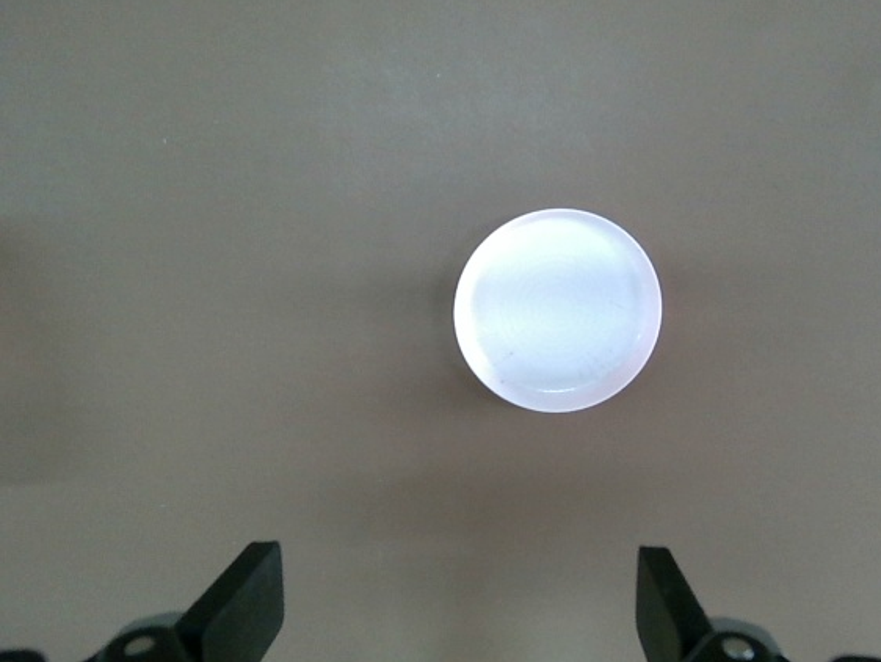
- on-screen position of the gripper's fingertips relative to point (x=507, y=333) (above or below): below
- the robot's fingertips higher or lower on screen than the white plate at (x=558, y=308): lower
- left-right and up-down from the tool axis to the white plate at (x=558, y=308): 63 mm to the right, 43 mm up
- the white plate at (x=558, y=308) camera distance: 555 mm
